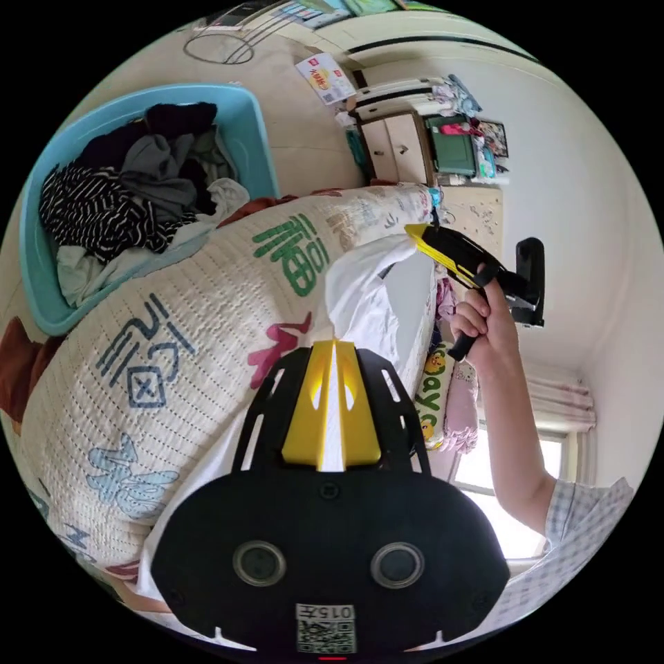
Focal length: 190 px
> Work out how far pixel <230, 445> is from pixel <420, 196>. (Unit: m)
About 1.169 m.
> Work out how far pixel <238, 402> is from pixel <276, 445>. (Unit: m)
About 0.128 m.
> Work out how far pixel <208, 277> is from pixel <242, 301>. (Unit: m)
About 0.038 m.
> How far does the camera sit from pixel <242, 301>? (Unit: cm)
About 16.2 cm.
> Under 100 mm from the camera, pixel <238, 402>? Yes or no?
No.
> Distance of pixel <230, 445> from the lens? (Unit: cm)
About 15.2 cm.
